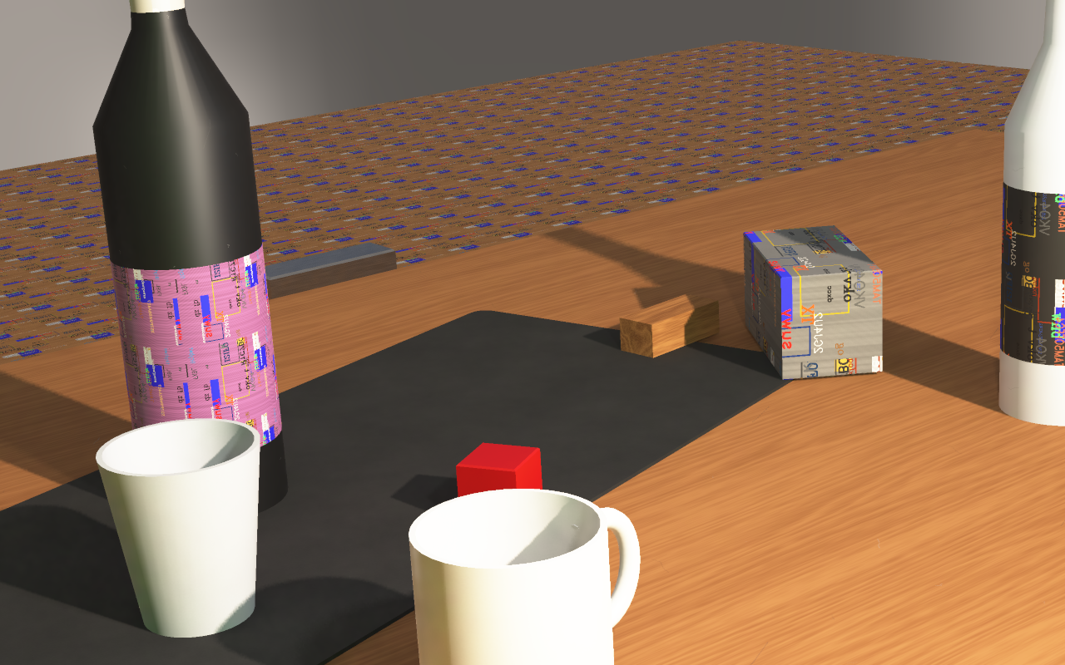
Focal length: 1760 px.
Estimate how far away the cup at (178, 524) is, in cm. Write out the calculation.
Real size ≈ 11.5 cm
Endpoints: (178, 420), (178, 637)
Size in the image = 637 − 420 = 217 px
Distance = focal length × real size / size in the image = 1760 × 11.5 / 217 = 93.3 cm
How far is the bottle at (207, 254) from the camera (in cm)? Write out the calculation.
Real size ≈ 8.6 cm
Endpoints: (110, 265), (262, 249)
Size in the image = √((262 − 110)² + (265 − 249)²) = 153 px
Distance = focal length × real size / size in the image = 1760 × 8.6 / 153 = 98.9 cm
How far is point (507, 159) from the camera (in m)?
5.165
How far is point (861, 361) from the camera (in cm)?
122.0
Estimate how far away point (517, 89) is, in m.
6.383
